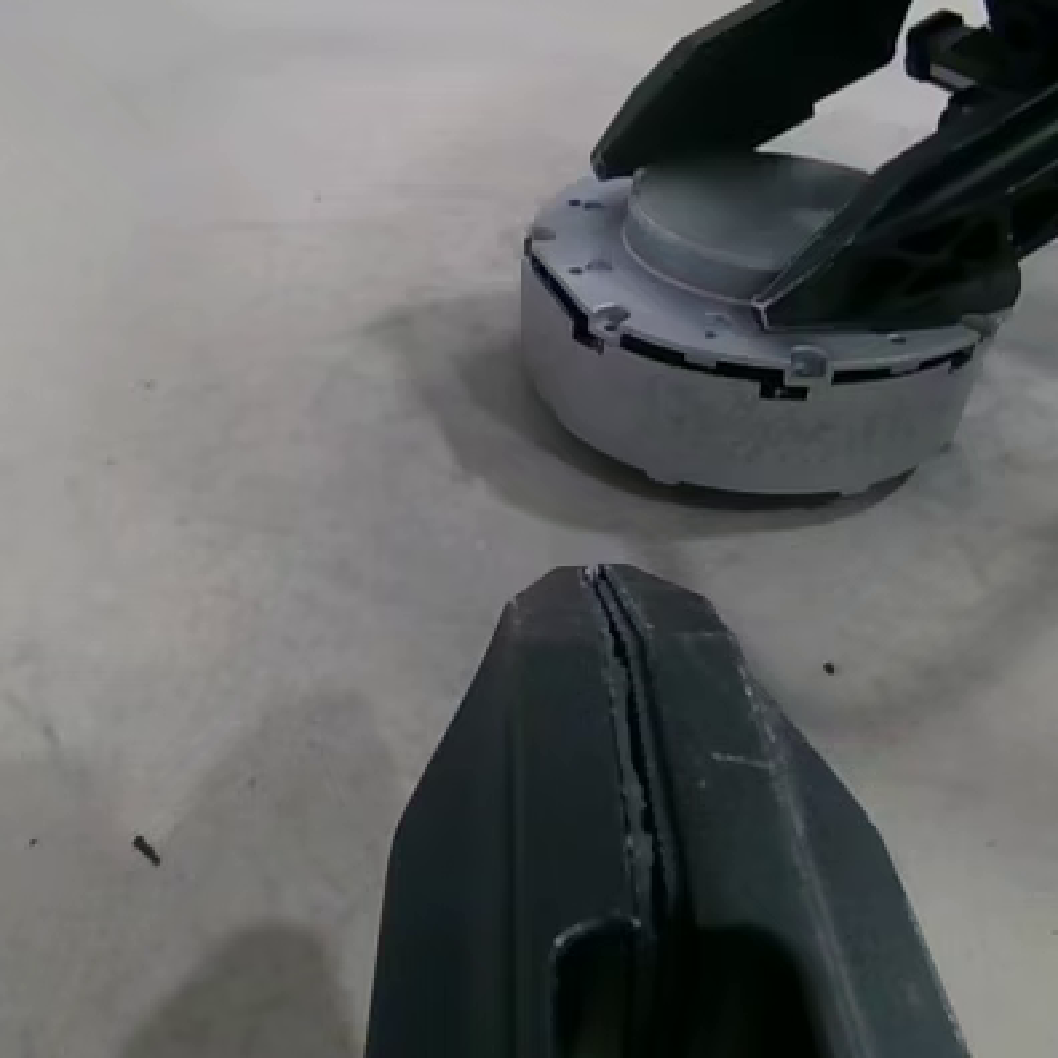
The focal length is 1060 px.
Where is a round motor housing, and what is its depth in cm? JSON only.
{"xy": [655, 362], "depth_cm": 17.0}
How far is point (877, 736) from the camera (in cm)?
14.8
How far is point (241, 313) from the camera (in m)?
0.224
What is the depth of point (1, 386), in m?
0.200
